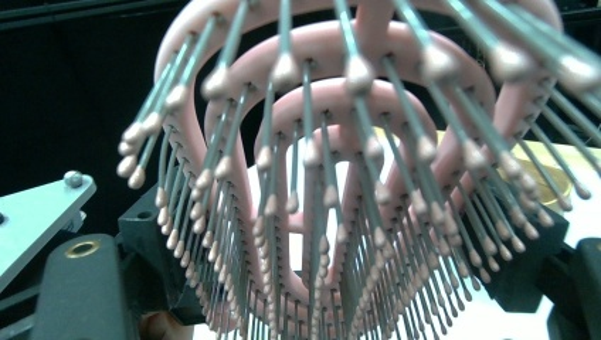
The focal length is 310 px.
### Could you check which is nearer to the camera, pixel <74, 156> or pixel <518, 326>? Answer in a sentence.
From the camera's viewpoint, the closer of pixel <74, 156> and pixel <518, 326> is pixel <518, 326>.

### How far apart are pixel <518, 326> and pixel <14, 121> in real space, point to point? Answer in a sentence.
As the crow flies, pixel <518, 326> to pixel <14, 121> is 139.5 centimetres.

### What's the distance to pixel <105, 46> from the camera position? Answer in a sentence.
Judging by eye, pixel <105, 46> is 97.7 centimetres from the camera.

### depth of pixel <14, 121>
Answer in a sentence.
The picture puts pixel <14, 121> at a depth of 102.2 centimetres.

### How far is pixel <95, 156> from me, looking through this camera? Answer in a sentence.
In camera coordinates, pixel <95, 156> has a depth of 112.2 centimetres.

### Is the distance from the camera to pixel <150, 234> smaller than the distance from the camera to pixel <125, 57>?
Yes

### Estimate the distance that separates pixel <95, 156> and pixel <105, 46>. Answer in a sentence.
distance from pixel <95, 156> to pixel <105, 46> is roughly 39.8 centimetres

